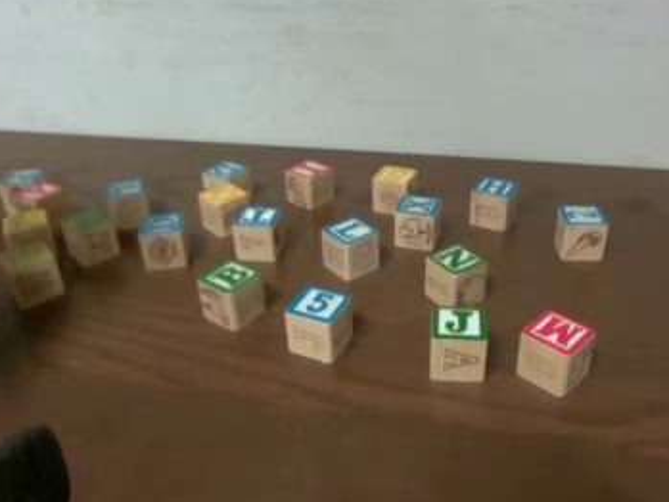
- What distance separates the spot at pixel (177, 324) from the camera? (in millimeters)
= 407
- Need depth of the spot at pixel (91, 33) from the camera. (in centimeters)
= 65.1
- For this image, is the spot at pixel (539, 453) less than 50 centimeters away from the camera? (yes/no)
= Yes
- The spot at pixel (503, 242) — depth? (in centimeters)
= 47.0
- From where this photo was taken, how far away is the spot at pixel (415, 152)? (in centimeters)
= 62.3
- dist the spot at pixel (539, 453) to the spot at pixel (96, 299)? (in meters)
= 0.303
